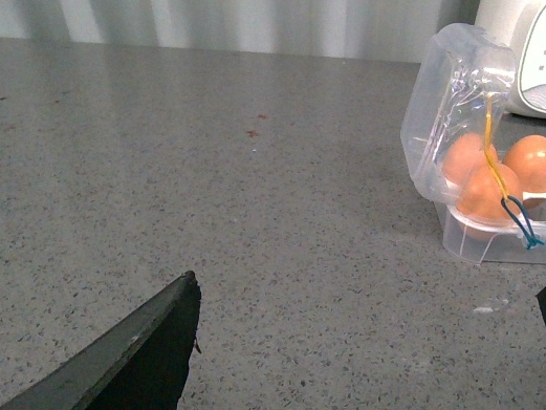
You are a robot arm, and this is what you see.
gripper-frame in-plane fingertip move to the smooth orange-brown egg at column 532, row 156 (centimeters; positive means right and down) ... [13.3, 5.2]
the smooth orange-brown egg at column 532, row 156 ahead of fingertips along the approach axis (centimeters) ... 19.2
